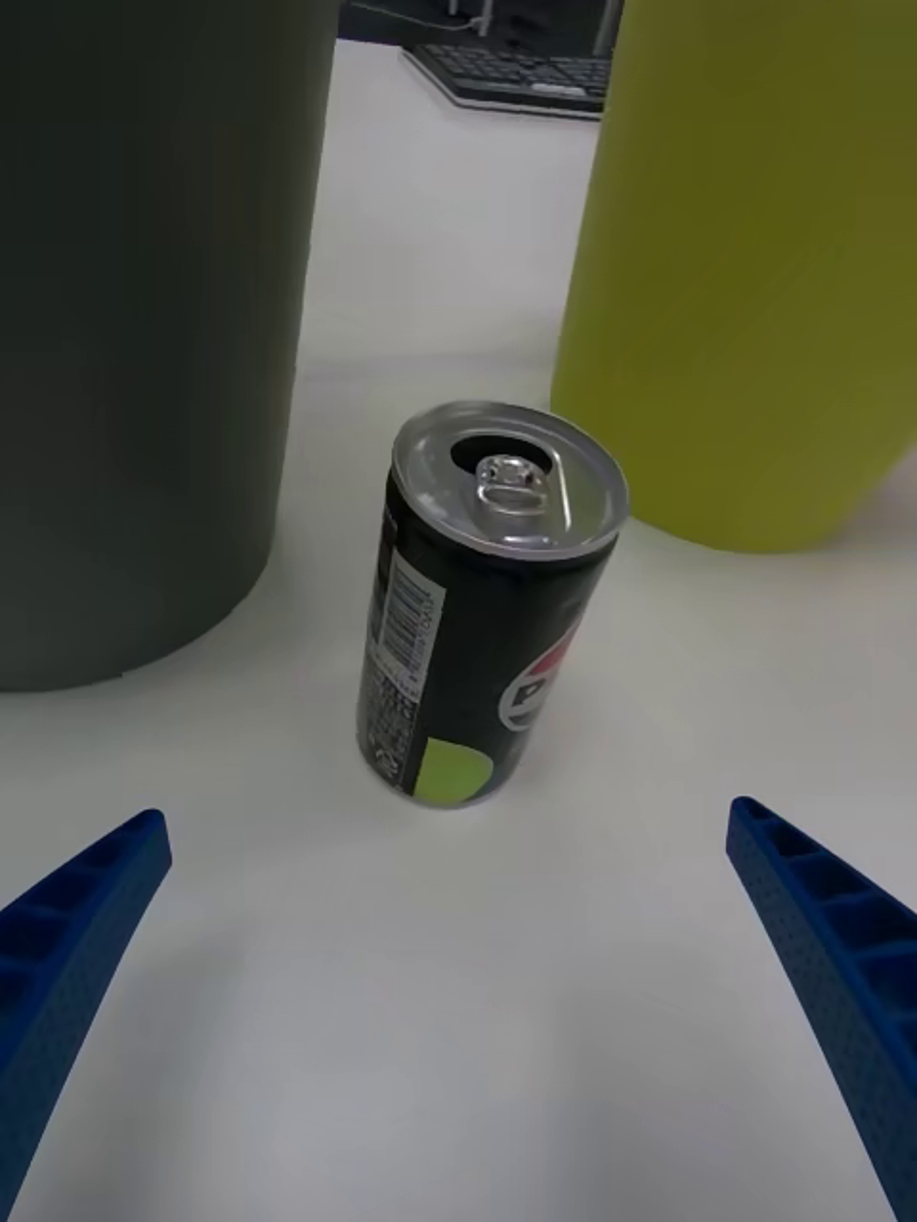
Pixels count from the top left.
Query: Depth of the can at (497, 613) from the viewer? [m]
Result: 0.156 meters
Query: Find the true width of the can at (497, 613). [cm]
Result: 4.9 centimeters
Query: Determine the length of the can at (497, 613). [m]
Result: 0.111 meters
